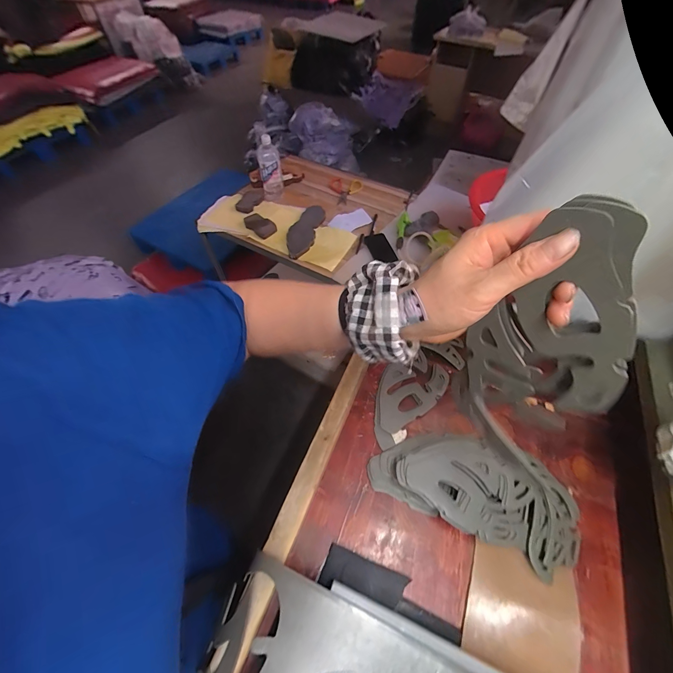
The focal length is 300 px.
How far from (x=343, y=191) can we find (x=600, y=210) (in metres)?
1.226

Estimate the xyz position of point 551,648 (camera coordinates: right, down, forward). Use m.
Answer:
(0.244, 0.355, 0.344)

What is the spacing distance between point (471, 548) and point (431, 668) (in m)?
0.138

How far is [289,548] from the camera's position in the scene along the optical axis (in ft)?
1.276

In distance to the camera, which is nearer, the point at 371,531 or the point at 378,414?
the point at 371,531

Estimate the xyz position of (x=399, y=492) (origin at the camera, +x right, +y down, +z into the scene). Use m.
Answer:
(0.092, 0.227, 0.440)

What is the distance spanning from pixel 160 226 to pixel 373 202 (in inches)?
46.37

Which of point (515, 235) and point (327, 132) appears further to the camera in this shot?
point (327, 132)

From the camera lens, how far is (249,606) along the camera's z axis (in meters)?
0.353

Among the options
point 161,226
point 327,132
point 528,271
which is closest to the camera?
point 528,271

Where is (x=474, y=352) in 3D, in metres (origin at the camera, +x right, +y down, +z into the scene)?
(0.119, 0.014, 0.262)

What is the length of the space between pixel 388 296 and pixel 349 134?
2.602 meters

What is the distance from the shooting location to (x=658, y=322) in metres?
0.366

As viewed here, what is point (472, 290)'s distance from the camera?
0.630 feet

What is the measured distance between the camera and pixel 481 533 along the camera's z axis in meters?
0.376

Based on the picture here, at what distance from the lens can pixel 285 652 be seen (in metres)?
0.317

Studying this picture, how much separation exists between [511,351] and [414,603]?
1.143 ft

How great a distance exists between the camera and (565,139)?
0.889 feet

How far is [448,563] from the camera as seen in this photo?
0.398 m

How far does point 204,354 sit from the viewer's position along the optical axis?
243 mm

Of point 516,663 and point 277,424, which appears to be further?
point 277,424

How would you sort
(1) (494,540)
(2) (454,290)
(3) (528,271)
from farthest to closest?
(1) (494,540)
(2) (454,290)
(3) (528,271)

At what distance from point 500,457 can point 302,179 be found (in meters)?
1.236
